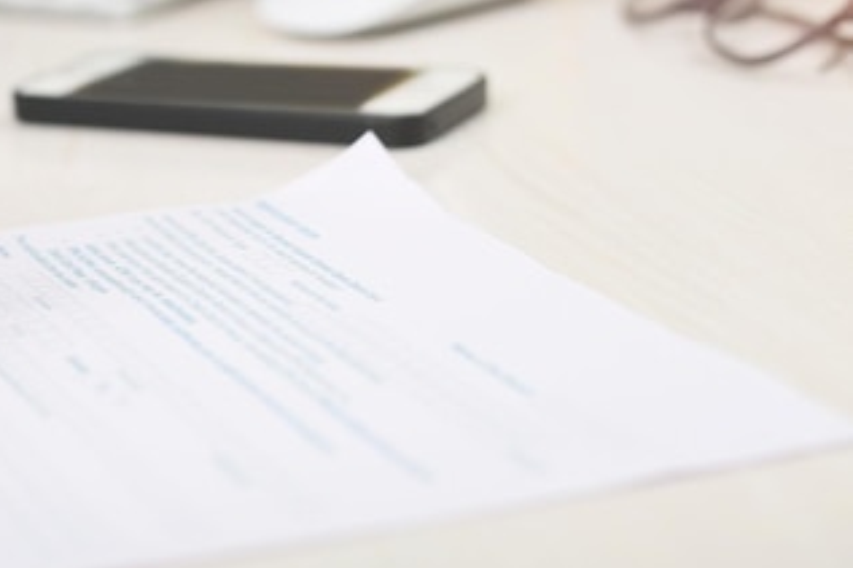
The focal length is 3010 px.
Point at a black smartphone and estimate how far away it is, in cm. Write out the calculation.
Pixel: (256, 100)
Edges: (14, 95), (483, 106)
Apparent span = √((483 - 14)² + (106 - 95)²) = 469 px
Physical span ≈ 13.1 cm
Depth = focal length · physical span / apparent span = 3010 · 13.1 / 469 = 84.1 cm
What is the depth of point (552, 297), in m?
0.696
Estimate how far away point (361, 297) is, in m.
0.701
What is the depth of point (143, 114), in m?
0.841
